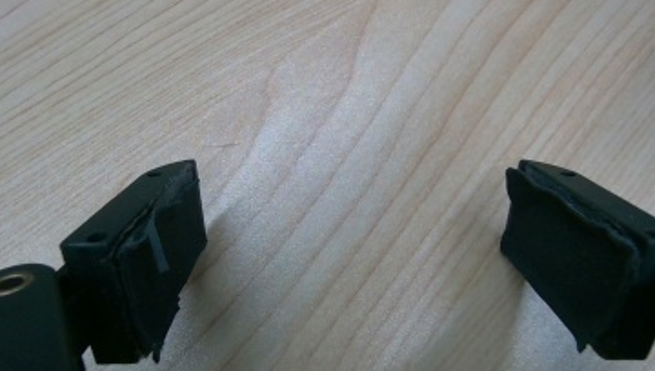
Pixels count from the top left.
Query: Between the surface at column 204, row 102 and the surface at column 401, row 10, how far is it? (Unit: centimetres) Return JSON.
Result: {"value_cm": 7.4}
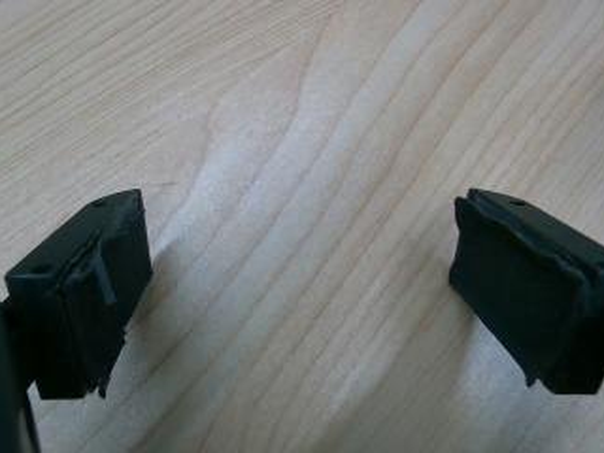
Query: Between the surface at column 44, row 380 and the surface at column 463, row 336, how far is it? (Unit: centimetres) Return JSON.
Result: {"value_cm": 8.8}
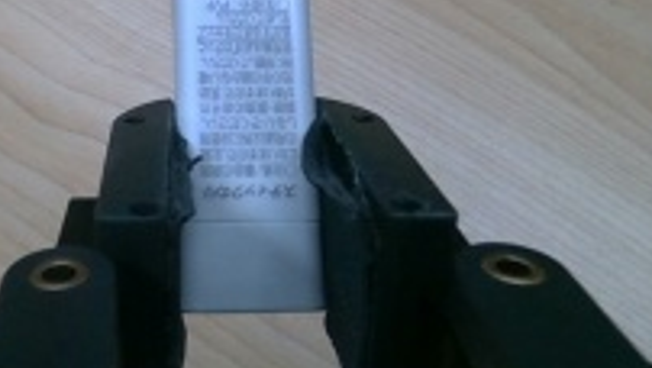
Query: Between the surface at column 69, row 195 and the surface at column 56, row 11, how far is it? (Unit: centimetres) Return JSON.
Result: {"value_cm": 7.0}
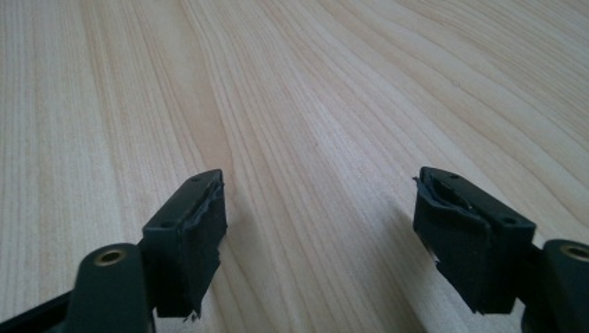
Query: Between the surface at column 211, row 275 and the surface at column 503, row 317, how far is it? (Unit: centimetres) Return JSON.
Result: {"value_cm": 7.9}
